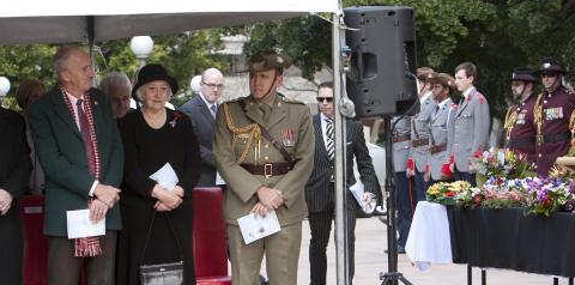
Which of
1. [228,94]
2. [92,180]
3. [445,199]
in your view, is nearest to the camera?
[92,180]

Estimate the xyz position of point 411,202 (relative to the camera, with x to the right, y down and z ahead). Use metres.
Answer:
(1.56, 0.76, 19.87)

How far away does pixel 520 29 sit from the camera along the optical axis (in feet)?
97.8

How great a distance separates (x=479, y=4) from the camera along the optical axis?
97.1ft

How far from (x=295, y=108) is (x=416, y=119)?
8928 millimetres

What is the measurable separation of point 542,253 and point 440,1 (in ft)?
59.3

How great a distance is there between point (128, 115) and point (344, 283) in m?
1.78

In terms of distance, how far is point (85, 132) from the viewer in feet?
33.0

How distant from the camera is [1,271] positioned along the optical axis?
9.89m

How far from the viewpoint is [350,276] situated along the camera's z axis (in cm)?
1105

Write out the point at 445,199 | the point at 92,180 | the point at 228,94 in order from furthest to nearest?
the point at 228,94 > the point at 445,199 > the point at 92,180

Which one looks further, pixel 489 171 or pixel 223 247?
pixel 489 171

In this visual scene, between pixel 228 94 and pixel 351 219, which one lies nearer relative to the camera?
pixel 351 219

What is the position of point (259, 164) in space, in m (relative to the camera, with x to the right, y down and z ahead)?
(-0.18, 0.14, 10.31)

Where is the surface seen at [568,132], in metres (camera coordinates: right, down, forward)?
(2.67, -0.10, 15.03)

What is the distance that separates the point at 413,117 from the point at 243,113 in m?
8.99

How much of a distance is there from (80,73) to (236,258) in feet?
5.18

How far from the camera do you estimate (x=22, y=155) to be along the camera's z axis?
10062mm

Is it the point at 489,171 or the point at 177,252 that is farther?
the point at 489,171

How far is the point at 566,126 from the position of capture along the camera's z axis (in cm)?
1498

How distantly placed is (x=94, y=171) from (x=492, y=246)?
13.2 feet

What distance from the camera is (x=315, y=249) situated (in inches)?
538

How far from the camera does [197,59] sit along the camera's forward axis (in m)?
45.9
